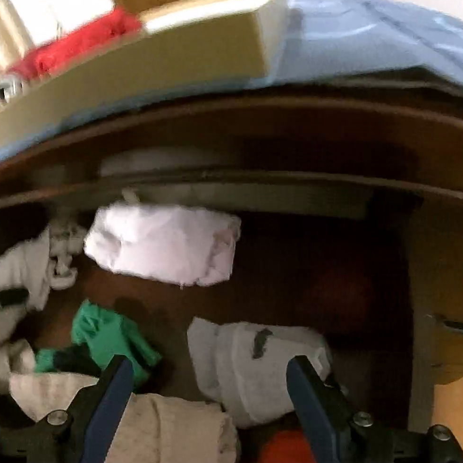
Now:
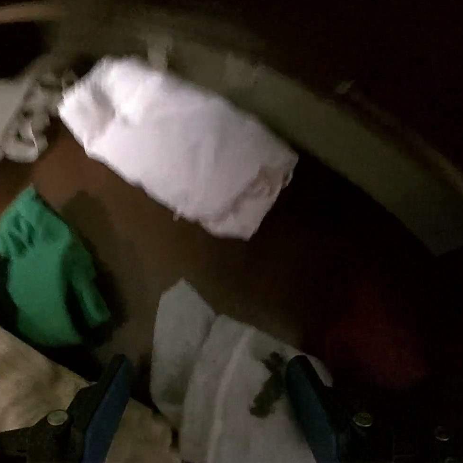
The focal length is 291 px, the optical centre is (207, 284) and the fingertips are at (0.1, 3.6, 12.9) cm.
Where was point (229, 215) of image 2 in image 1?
[210, 270]
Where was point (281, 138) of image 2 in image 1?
[223, 212]
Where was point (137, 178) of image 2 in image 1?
[149, 273]
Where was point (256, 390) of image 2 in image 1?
[252, 345]
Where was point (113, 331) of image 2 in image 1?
[173, 373]
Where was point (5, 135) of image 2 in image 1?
[47, 276]
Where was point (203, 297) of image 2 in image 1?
[211, 320]
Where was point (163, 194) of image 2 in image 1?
[168, 277]
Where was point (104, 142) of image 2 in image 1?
[121, 260]
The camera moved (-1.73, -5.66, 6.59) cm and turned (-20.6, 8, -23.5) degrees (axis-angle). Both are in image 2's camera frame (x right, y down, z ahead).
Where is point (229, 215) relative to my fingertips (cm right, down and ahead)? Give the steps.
In image 1: (210, 270)
Lens distortion: small
With the camera's turn undone = (210, 270) rotated by (20.6, -8, 23.5) degrees = (197, 155)
Shift in y = 155 − 215 = -60 px
Pixels from centre = 155 − 284 = -129 px
Depth = (focal length × move down − pixels from centre × move ahead) / shift = (291 × (-5.66) − (-129) × 6.59) / (-60) = (-1647.06 − (-850.11)) / (-60) = -796.95 / (-60) = 13.3 cm
Right of the camera = (x − centre x) × depth / focal length = (229 − 207) × 13.3 / 291 = 1.0 cm
Down from the camera = (y − centre y) × depth / focal length = (215 − 284) × 13.3 / 291 = -3.2 cm
Offset = (right, down, depth) − fingertips = (1.0, -3.2, 13.3) − (0.1, 3.6, 12.9) = (0.9, -6.8, 0.4) cm
Between the fingers? no
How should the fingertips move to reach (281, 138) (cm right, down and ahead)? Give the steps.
In image 1: (223, 212)
Lens distortion: too large to triangulate
Depth ≈ 14.2 cm
Right of the camera ≈ 4.1 cm
Down from the camera ≈ -8.0 cm
Offset = (right, down, depth) − fingertips = (4.1, -8.0, 14.2) − (0.1, 3.6, 12.9) = (4.0, -11.6, 1.3) cm
Between the fingers? no
